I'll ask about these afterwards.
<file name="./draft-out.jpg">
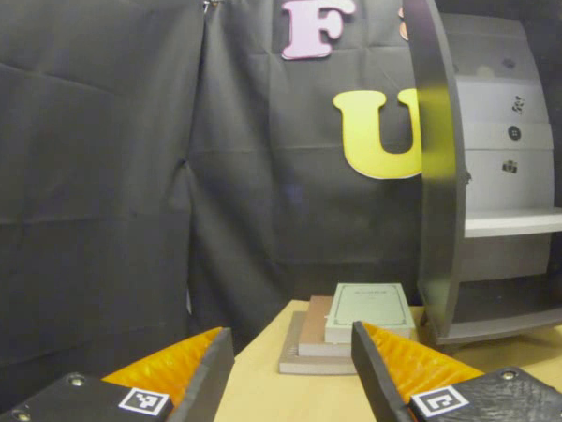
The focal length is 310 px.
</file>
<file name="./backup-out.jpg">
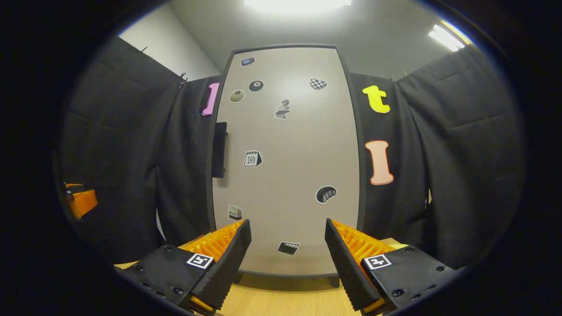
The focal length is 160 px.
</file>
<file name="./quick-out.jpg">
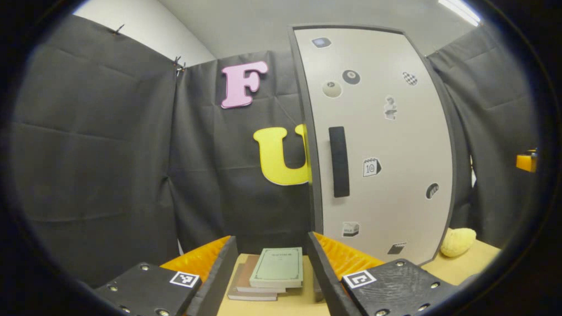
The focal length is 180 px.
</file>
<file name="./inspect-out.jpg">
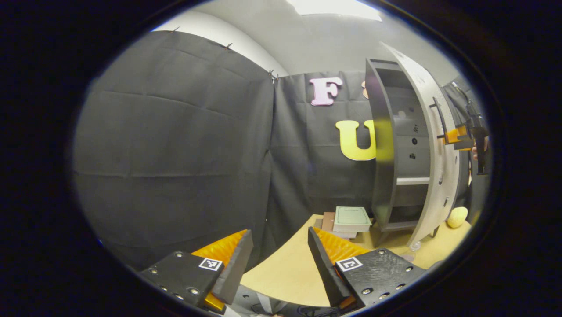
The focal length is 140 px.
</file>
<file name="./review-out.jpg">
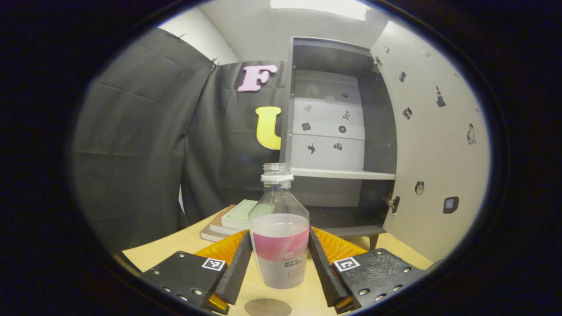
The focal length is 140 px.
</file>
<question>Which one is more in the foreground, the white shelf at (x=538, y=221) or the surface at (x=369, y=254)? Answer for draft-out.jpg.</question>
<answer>The white shelf at (x=538, y=221).</answer>
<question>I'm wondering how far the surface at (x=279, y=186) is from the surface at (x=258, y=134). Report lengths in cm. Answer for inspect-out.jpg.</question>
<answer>47.3 cm.</answer>
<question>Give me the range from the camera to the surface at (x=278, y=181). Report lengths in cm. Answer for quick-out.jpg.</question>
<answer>87.8 cm.</answer>
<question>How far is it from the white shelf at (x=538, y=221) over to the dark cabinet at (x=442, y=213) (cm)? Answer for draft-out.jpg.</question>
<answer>19.7 cm.</answer>
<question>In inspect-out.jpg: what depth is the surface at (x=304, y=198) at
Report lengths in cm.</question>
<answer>102.8 cm.</answer>
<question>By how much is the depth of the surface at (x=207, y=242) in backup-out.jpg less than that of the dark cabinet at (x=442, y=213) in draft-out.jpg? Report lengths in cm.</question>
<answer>41.3 cm.</answer>
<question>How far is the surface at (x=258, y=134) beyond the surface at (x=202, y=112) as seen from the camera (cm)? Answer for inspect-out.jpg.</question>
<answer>40.7 cm.</answer>
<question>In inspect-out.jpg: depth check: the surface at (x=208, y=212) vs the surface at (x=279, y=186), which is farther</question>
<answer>The surface at (x=279, y=186).</answer>
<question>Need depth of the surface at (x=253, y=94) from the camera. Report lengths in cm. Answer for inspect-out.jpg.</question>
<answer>97.1 cm.</answer>
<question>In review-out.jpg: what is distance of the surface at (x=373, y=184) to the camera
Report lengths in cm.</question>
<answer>46.5 cm.</answer>
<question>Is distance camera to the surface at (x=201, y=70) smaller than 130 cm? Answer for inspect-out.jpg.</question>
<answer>Yes.</answer>
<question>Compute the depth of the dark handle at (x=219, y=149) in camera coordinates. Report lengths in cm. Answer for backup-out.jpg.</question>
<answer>33.3 cm.</answer>
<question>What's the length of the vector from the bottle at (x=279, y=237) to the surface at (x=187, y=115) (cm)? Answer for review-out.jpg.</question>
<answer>112.9 cm.</answer>
